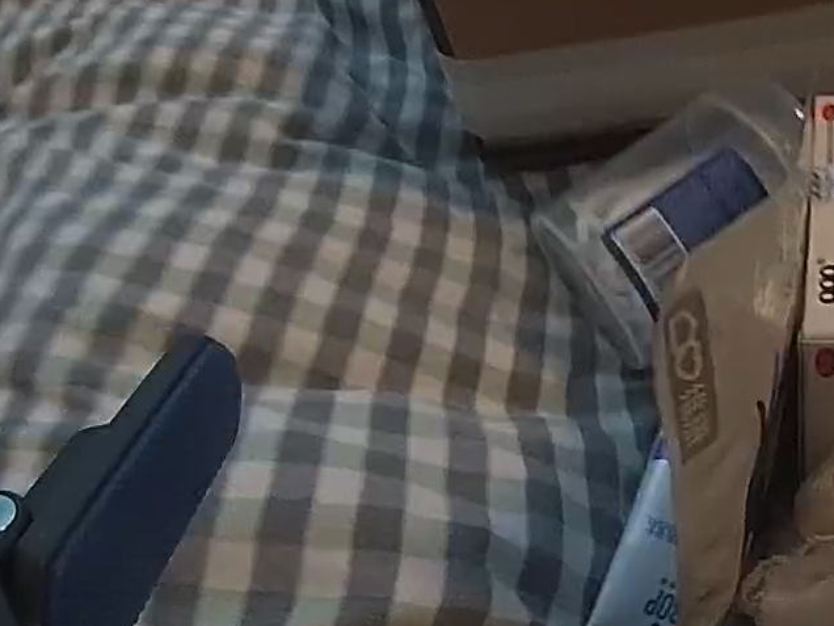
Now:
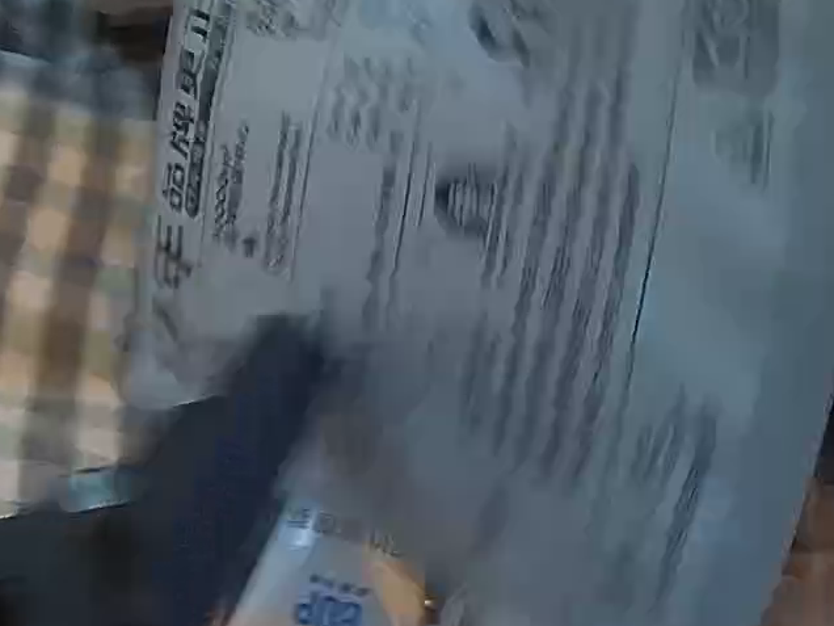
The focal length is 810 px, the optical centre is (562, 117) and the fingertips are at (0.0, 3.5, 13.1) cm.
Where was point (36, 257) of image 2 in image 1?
[441, 311]
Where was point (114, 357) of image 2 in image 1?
[504, 385]
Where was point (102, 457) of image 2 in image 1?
[508, 447]
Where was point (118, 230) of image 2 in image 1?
[504, 297]
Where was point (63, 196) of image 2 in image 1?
[459, 270]
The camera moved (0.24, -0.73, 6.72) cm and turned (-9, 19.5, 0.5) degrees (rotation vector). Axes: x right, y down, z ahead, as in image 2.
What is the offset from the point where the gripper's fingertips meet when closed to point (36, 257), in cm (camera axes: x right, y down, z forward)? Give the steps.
Match in image 1: (441, 311)
Lens distortion: too large to triangulate
Estimated depth ~ 14.9 cm
Right of the camera ~ -11.6 cm
Down from the camera ~ 3.1 cm
Offset = (right, down, depth) - fingertips = (-11.6, 3.1, 14.9) - (0.0, 3.5, 13.1) = (-11.6, -0.4, 1.8) cm
Between the fingers? no
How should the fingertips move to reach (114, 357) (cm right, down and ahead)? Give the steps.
Match in image 1: (504, 385)
Lens distortion: too large to triangulate
Estimated depth ~ 14.6 cm
Right of the camera ~ -9.4 cm
Down from the camera ~ 5.0 cm
Offset = (right, down, depth) - fingertips = (-9.4, 5.0, 14.6) - (0.0, 3.5, 13.1) = (-9.4, 1.5, 1.5) cm
Between the fingers? no
